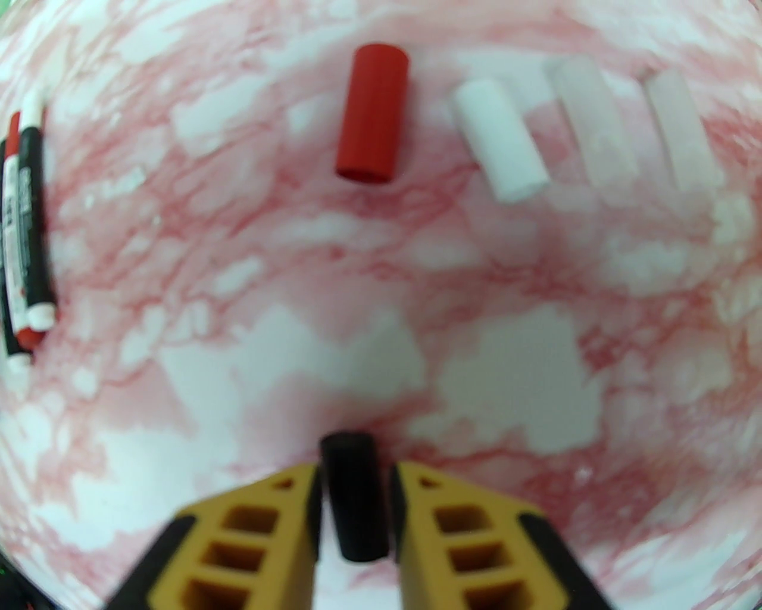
* **EE vertical move in image to aim at the white cap at <499, 140>:** up
* **the red cap at <372, 116> forward separation from fingertips along the gripper's pointing direction (millimetres):** 46
* **the white cap at <499, 140> horizontal side vs hand:** right
* **end effector aim correction toward the black cap at <356, 500> (millimetres):** left: 3, down: 7
* **the black cap at <356, 500> distance to camera (millimetres):** 92
